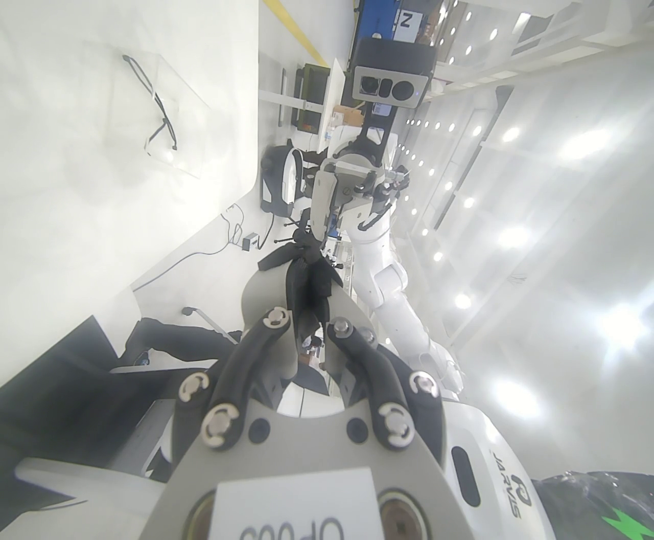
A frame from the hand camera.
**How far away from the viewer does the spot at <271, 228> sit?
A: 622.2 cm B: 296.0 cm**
B

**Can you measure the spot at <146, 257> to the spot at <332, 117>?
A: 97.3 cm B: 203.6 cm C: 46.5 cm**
B

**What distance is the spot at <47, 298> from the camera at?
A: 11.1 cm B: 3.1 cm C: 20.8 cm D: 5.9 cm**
C

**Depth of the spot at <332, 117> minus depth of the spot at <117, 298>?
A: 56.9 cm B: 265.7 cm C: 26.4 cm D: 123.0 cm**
D

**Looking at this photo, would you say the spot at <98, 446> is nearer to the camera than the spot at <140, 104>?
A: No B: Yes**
A

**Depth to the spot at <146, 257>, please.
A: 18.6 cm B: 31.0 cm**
B

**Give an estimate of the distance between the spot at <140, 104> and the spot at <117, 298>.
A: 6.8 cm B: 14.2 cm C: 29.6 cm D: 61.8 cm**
D

